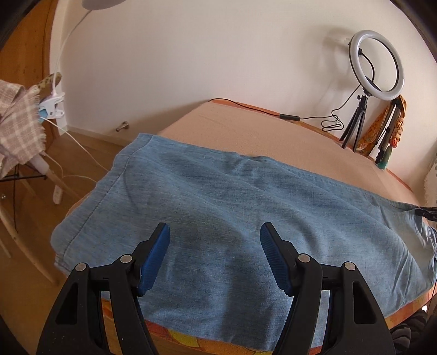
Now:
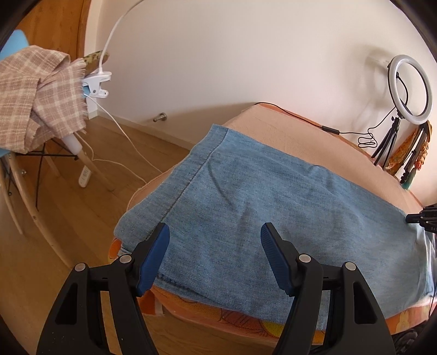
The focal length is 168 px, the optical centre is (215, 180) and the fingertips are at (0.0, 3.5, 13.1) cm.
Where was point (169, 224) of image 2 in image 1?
[85, 232]
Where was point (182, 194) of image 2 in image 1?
[98, 205]
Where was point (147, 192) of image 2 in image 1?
[76, 207]
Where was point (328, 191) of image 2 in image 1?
[252, 187]
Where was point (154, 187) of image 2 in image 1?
[82, 202]
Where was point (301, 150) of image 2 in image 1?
[244, 143]
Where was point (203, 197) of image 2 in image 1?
[115, 205]
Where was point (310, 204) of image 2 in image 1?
[226, 204]
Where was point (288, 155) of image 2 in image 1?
[214, 152]
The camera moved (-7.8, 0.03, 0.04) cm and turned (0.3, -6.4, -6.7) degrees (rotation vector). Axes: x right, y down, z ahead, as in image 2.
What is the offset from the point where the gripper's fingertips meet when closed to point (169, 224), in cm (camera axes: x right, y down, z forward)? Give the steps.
Match in image 1: (85, 232)
Lens distortion: too large to triangulate
Estimated depth ≈ 13.3 cm
Right of the camera ≈ -3.9 cm
Down from the camera ≈ 3.6 cm
From the fingertips = (right, down, depth) - fingertips = (-3.9, 3.6, 13.3) - (0.0, 3.5, 13.1) = (-3.9, 0.1, 0.2) cm
Between the fingers? maybe
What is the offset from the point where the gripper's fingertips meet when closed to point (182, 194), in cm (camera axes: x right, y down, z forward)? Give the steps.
Match in image 1: (98, 205)
Lens distortion: too large to triangulate
Estimated depth ≈ 16.0 cm
Right of the camera = (x - centre x) · depth / focal length = (182 - 215) · 16.0 / 168 = -3.1 cm
Down from the camera = (y - centre y) · depth / focal length = (194 - 180) · 16.0 / 168 = 1.3 cm
From the fingertips = (right, down, depth) - fingertips = (-3.1, 1.3, 16.0) - (0.0, 3.5, 13.1) = (-3.1, -2.2, 2.9) cm
Between the fingers? no
